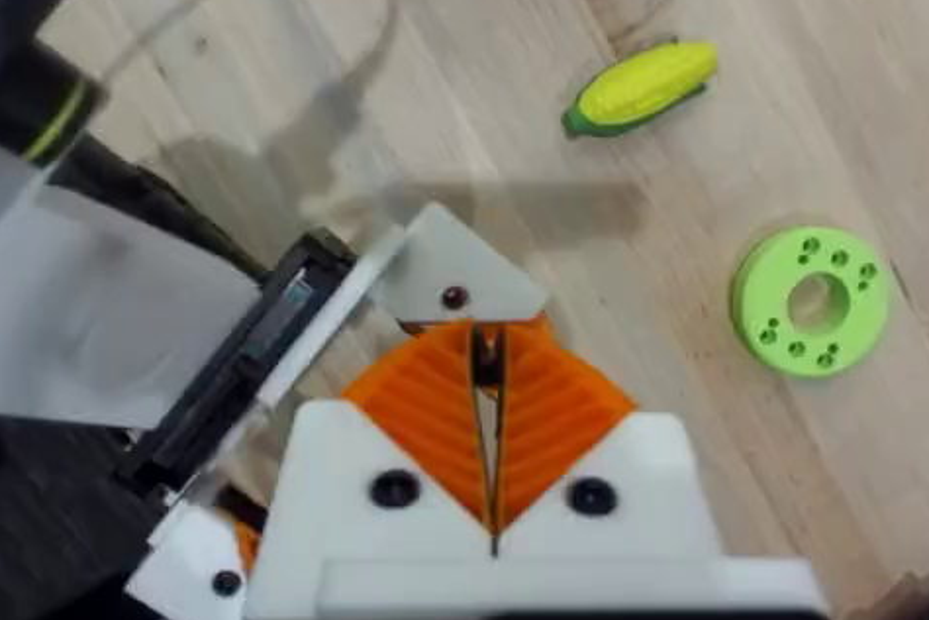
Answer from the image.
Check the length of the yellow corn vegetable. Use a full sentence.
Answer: In the real world, the longest dimension of the yellow corn vegetable is about 9.1 centimetres.
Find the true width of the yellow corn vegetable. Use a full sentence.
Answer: The span of the yellow corn vegetable from edge to edge is 3.5 centimetres.
